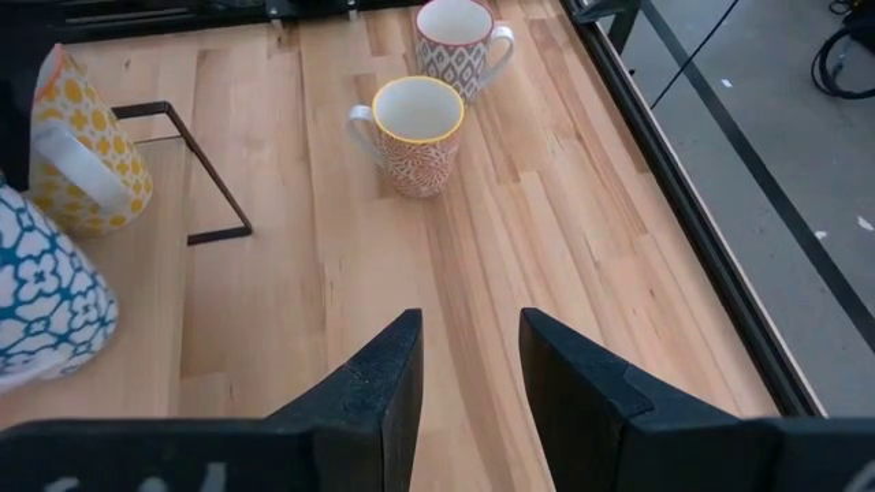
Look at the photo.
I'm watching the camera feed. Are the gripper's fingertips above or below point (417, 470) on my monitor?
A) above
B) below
A

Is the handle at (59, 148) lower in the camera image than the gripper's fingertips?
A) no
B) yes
A

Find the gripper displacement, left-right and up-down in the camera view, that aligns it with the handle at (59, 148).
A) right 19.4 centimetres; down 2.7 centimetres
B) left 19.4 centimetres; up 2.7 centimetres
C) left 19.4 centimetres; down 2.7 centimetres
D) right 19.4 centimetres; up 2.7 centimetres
B

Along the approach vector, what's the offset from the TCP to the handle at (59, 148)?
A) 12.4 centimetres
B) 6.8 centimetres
A

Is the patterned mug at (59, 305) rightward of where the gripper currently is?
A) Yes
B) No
B

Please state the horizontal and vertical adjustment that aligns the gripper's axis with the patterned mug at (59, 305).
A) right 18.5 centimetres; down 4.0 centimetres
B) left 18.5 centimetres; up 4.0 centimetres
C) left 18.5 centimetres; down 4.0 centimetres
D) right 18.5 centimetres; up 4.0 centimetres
C

